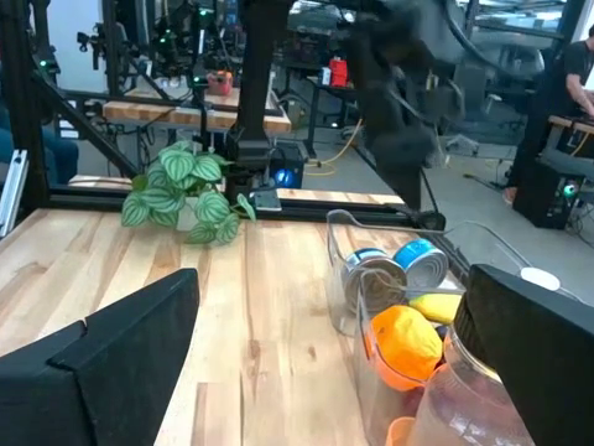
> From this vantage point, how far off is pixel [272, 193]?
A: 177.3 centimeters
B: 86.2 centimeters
B
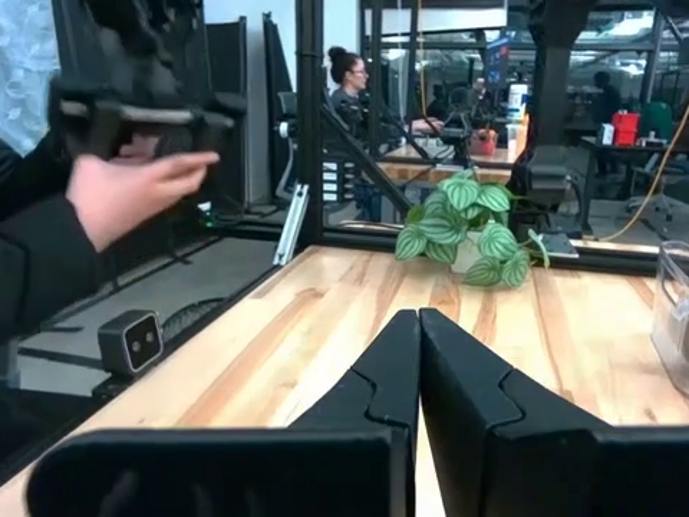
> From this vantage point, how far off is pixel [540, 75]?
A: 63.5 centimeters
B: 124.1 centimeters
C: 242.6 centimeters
A
